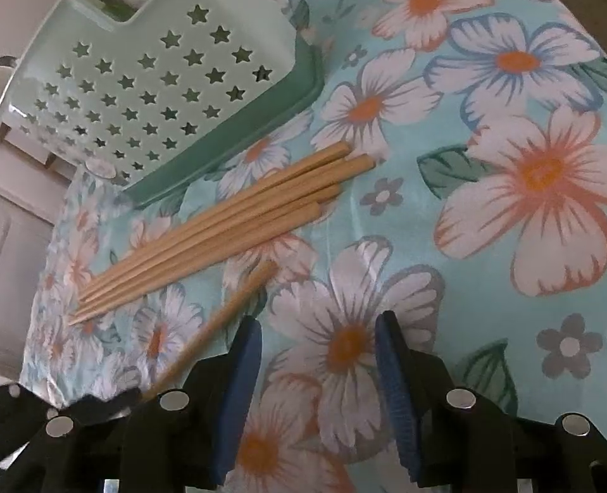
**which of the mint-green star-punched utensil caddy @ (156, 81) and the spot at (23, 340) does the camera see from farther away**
The spot at (23, 340) is the more distant one.

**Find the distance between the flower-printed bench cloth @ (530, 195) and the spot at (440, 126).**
The distance is about 4.7 centimetres.

